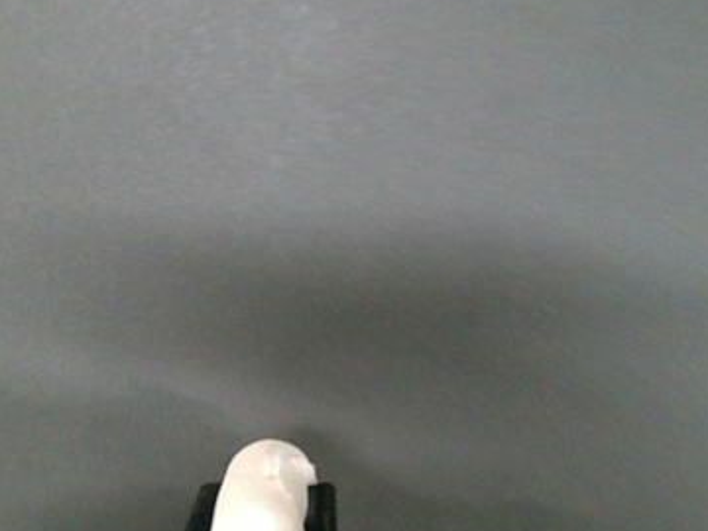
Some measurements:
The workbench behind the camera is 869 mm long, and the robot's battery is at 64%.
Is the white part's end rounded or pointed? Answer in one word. Rounded
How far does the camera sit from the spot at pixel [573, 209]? Around 0.17 m.
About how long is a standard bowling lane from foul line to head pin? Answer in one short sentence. It is about 18.3 metres (60 feet) long.
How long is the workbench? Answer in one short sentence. The workbench is 869 mm long.
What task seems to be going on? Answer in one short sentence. No clear task can be made out from this view.
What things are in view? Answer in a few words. Plain grey surface, white rounded tip with black sides
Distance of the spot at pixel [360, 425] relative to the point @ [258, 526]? Around 0.05 m.
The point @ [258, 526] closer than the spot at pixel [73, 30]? yes
